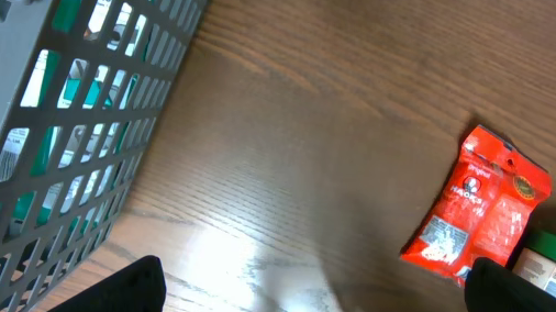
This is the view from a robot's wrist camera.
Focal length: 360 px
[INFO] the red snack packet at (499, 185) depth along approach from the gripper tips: 249 mm.
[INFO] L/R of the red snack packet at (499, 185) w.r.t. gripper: Right.
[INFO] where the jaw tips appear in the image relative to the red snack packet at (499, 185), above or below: Below.
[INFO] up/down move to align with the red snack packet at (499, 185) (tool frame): Down: 124 mm.
